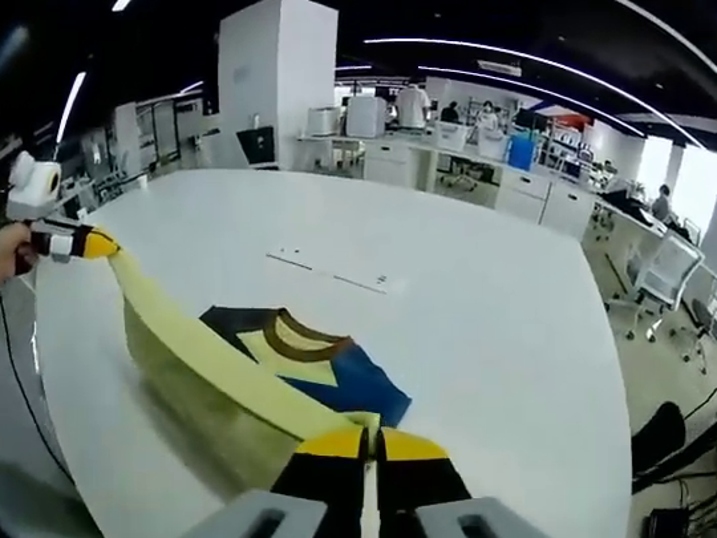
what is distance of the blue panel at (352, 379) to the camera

~31.7 centimeters

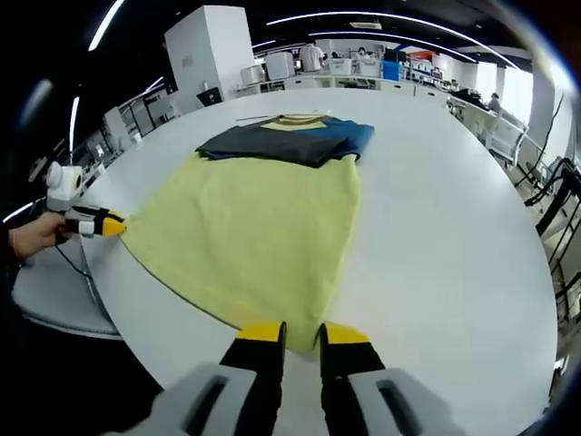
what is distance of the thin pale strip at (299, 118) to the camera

~39.7 centimeters

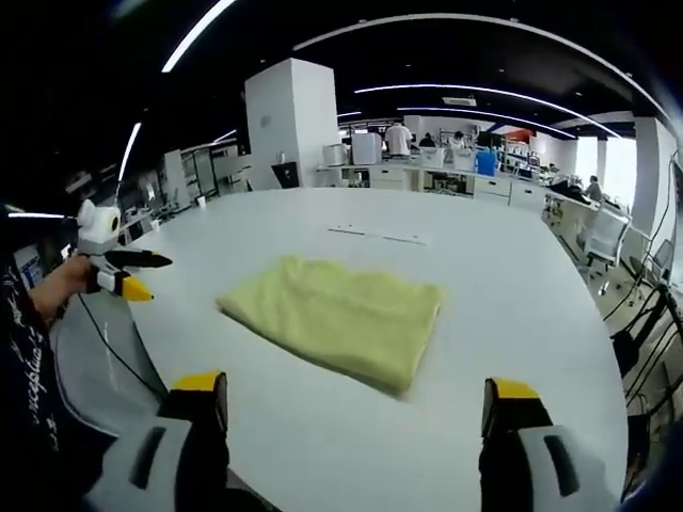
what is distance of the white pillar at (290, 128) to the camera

~227.9 centimeters

